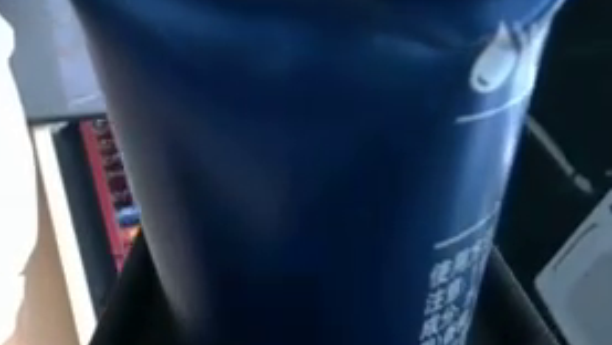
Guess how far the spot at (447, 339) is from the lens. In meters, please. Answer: 0.065 meters.
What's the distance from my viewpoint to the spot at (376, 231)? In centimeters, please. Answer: 5.5 centimeters.
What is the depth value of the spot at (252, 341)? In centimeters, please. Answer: 6.1 centimeters.
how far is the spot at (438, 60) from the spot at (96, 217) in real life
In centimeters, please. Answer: 72.2 centimeters.
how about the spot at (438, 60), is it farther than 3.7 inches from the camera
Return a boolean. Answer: False
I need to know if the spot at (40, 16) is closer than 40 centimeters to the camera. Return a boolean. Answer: False
